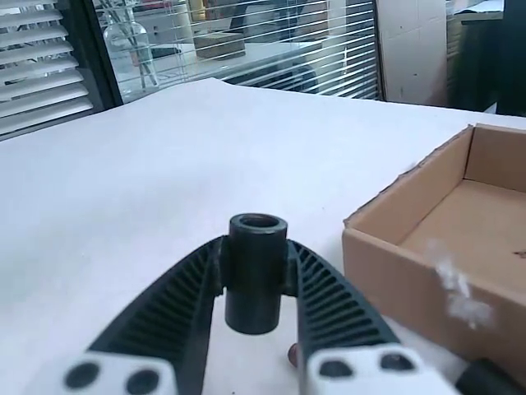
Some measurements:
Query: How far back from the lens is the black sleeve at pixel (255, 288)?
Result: 0.113 m.
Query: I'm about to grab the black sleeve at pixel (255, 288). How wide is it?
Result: 0.020 m.
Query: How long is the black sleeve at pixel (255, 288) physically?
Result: 0.038 m.
